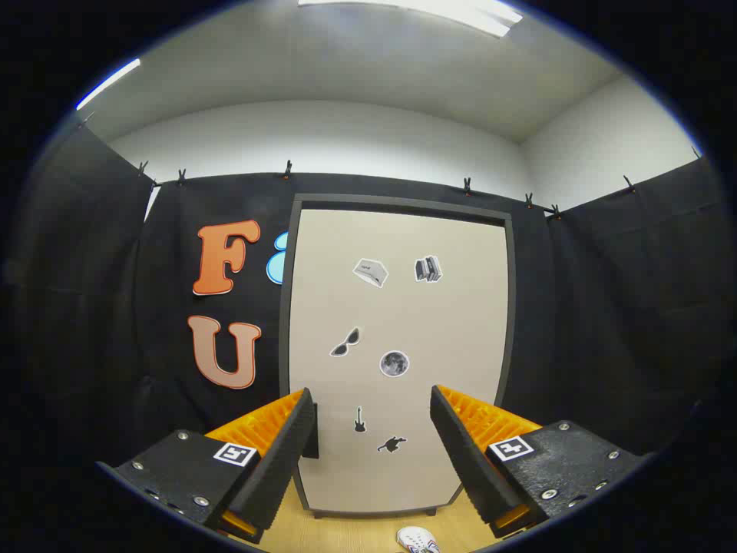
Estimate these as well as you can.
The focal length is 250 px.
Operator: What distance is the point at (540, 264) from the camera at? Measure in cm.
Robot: 103.8
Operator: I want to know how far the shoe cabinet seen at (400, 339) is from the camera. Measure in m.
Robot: 0.343
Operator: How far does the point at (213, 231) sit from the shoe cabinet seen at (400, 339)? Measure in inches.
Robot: 33.7
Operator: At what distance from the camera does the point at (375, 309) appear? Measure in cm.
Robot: 34.8
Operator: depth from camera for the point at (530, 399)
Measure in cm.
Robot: 92.0
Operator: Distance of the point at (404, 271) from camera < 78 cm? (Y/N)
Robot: Y.
